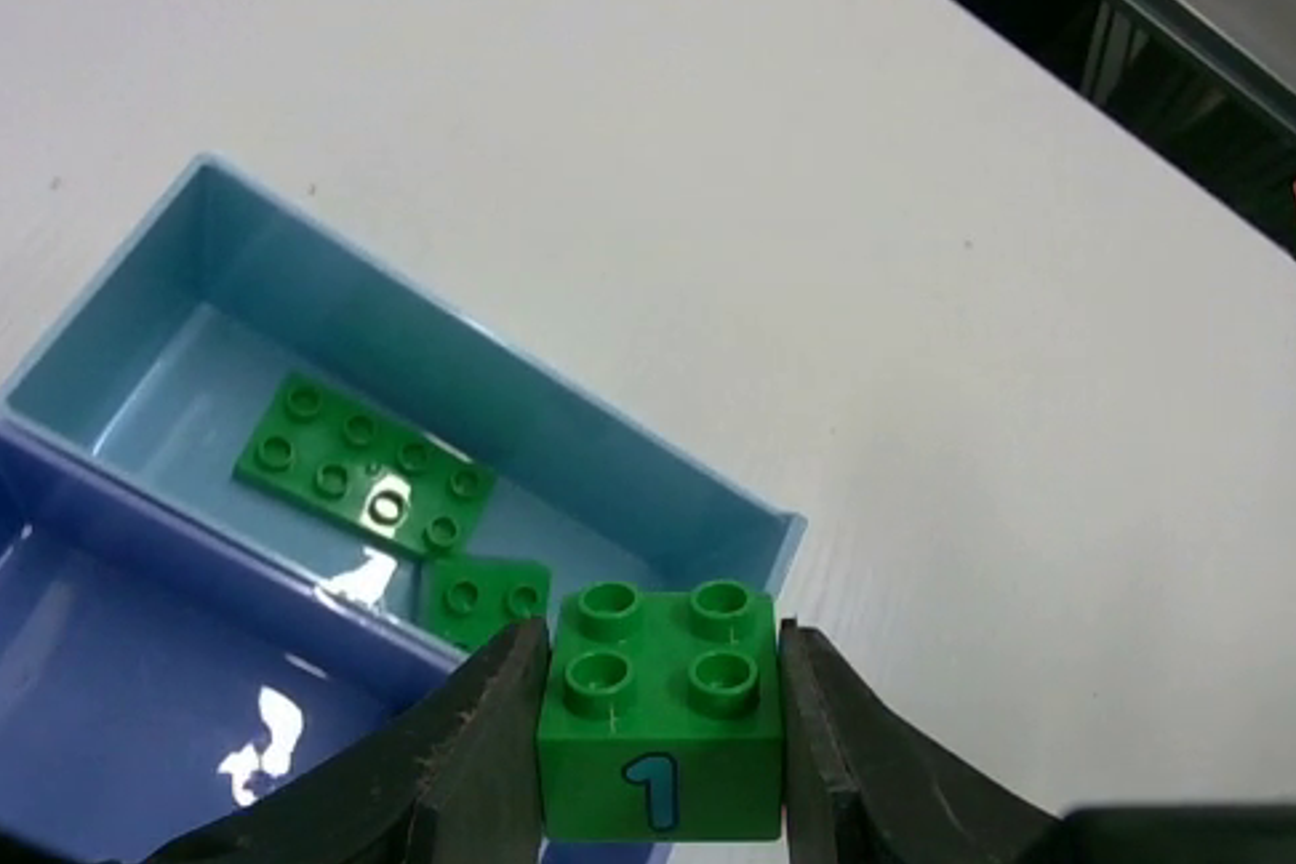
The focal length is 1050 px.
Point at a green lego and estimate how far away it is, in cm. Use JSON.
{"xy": [660, 740], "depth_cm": 12.9}
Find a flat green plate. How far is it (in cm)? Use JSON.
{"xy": [364, 462], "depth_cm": 28.5}
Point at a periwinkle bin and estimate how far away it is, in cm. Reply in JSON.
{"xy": [89, 649], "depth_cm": 25.3}
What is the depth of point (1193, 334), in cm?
47.9
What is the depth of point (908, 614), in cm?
36.9
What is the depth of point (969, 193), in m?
0.439
